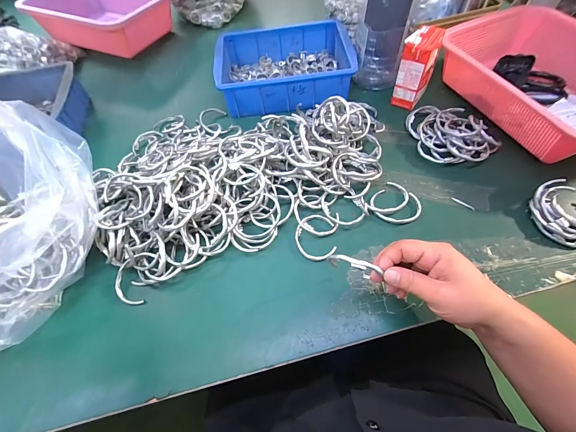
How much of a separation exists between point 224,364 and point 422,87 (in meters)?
0.520

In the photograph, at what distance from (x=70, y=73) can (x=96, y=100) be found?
69mm

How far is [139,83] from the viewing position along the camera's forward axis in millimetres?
626

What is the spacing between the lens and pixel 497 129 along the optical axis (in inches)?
18.01

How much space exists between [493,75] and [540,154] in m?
0.135

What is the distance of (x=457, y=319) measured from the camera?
0.840 feet

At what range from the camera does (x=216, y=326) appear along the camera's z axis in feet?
1.109

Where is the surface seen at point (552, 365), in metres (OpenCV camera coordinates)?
(0.226, 0.128, 0.245)

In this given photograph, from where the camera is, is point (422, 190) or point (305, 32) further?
point (305, 32)

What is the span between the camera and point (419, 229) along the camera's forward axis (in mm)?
390

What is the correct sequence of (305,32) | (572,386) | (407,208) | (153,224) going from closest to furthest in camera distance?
1. (572,386)
2. (153,224)
3. (407,208)
4. (305,32)

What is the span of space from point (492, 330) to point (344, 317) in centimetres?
14.1

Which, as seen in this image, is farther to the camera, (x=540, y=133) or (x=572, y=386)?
(x=540, y=133)

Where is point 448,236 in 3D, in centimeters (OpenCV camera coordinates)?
(21.5, 2.8, 38.4)

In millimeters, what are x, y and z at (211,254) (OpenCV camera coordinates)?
(-102, 51, 376)

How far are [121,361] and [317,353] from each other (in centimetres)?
22.3

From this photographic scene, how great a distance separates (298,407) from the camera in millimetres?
363

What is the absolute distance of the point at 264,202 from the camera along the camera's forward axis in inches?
16.18

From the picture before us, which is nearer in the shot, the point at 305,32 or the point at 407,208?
the point at 407,208

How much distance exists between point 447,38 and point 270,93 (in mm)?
311

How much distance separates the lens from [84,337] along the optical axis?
1.116 feet

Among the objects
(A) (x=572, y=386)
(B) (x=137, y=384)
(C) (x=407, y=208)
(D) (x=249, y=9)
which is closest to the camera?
(A) (x=572, y=386)

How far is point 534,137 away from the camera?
0.404m
